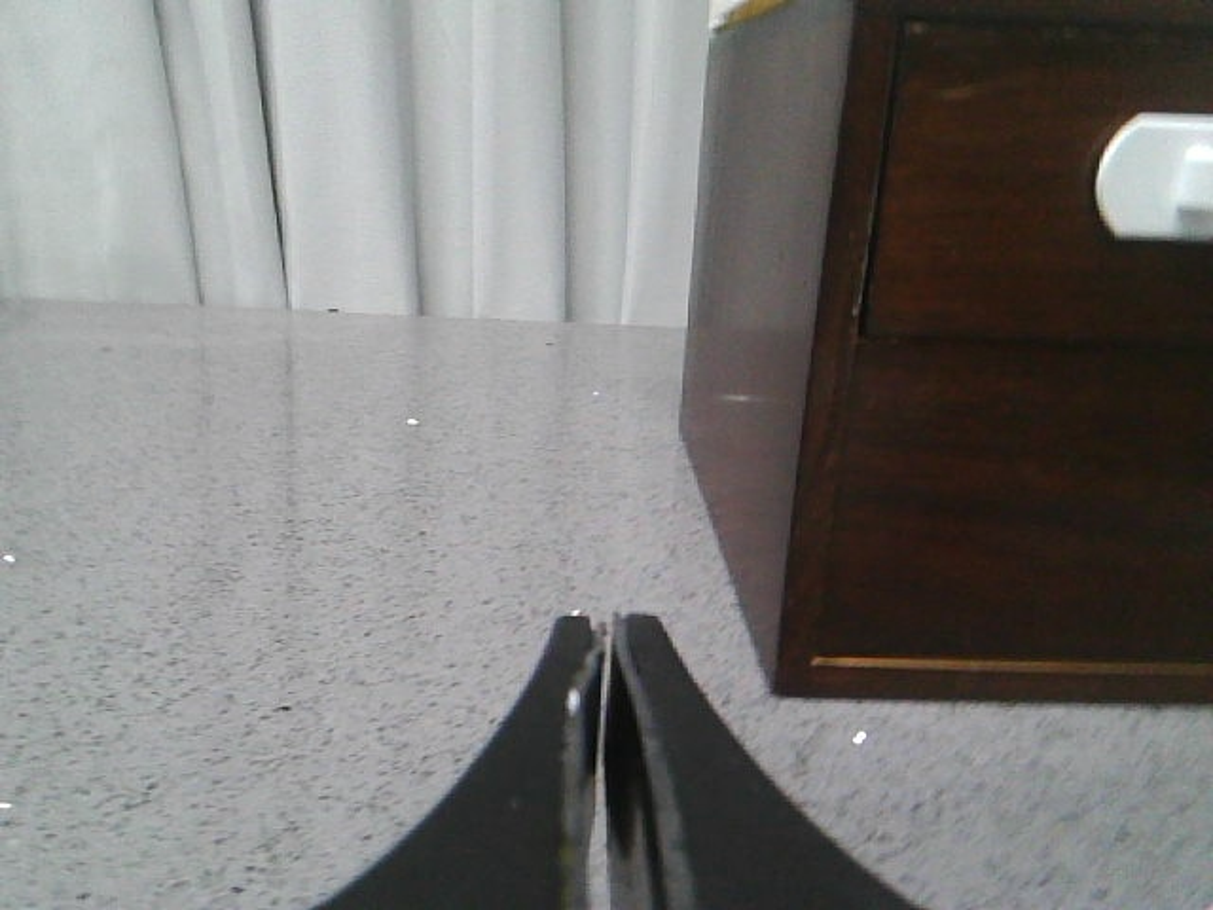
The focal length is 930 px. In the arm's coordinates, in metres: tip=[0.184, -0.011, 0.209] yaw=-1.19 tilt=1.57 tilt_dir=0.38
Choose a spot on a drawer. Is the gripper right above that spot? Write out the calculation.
Drawer: pixel (995, 247)
Going straight down, the gripper lands: below the image
Gap right in the image ≈ 0.107 m
Gap up in the image ≈ 0.157 m
Image right, in the arm's axes = (cos(yaw), sin(yaw)) = (cos(-1.19), sin(-1.19)) = (0.372, -0.928)
Image up, in the arm's axes = (-sin(yaw), cos(yaw)) = (0.928, 0.372)
Move = gap right · image right + gap up · image up = 0.107 · (0.372, -0.928) + 0.157 · (0.928, 0.372) = (0.186, -0.041) m
Goal = tip + move = (0.184, -0.011) + (0.186, -0.041) = (0.370, -0.052) m
Distance to move = √(0.186² + (-0.041)²) = 0.190 m
Lined up (within 0.02 m)? 0.190 ≥ 0.02, so no
